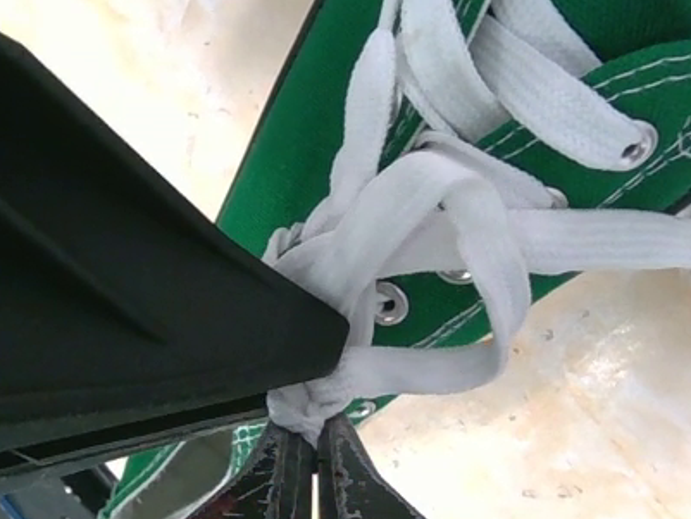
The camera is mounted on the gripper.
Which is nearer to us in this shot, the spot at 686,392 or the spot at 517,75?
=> the spot at 517,75
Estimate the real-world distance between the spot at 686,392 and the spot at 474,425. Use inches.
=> 2.4 in
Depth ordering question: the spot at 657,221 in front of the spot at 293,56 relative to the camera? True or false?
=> true
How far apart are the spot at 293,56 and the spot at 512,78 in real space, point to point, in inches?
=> 2.6 in
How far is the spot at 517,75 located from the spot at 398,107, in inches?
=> 0.8 in
